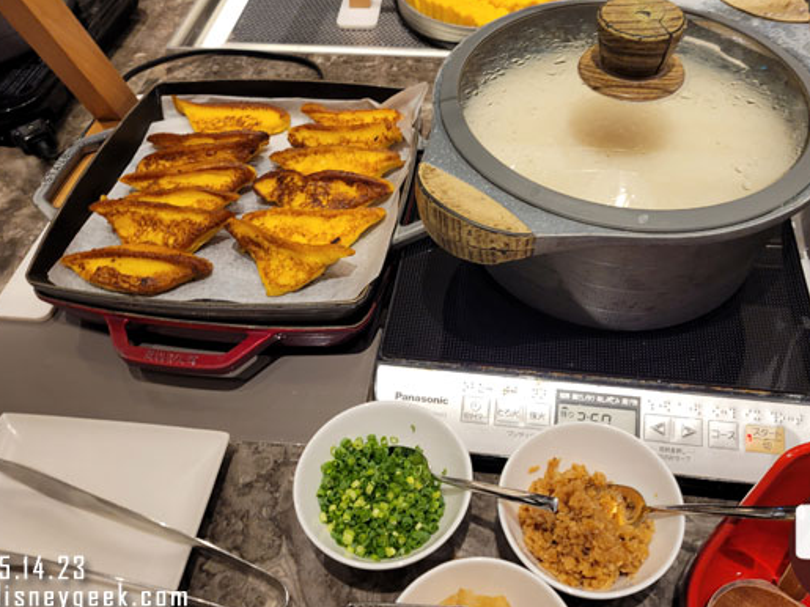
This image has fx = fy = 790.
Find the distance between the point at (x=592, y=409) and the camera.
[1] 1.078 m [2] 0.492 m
[2]
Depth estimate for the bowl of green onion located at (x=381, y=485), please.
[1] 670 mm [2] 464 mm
[2]
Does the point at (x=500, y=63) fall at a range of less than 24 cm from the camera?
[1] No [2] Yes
[1]
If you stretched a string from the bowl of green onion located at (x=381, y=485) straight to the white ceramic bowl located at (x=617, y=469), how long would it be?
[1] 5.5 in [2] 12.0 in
[1]
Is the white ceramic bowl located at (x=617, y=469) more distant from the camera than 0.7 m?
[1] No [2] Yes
[1]
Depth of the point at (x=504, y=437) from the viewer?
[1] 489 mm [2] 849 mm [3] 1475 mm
[1]
